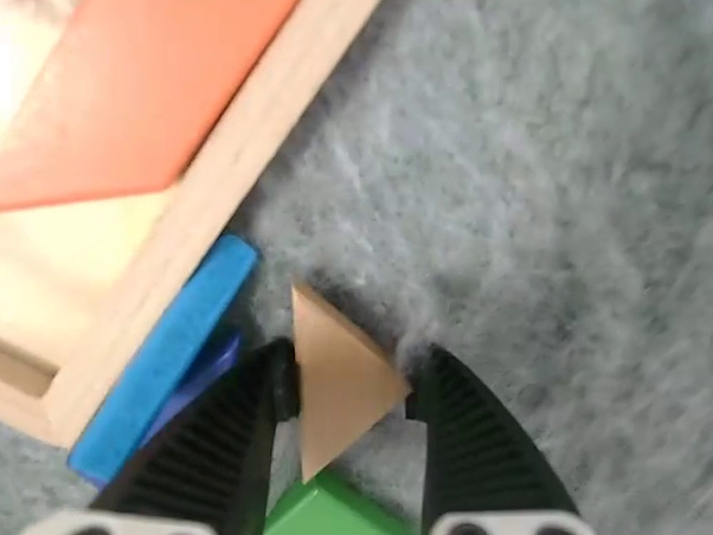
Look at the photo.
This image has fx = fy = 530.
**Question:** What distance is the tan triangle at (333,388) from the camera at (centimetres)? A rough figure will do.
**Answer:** approximately 11 cm

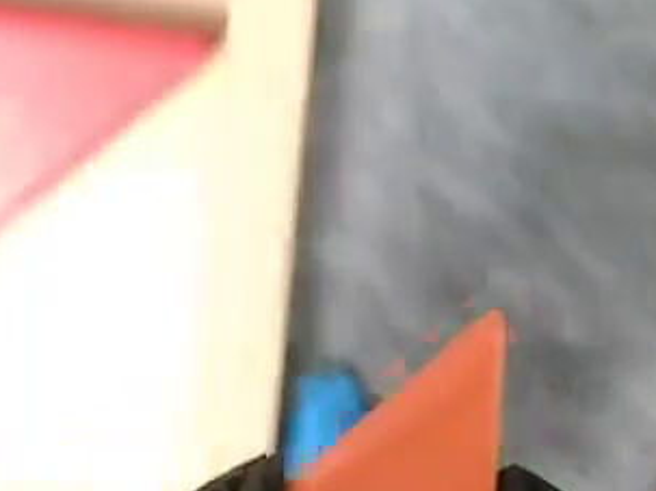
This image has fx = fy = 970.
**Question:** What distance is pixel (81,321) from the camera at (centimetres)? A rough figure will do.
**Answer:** approximately 14 cm

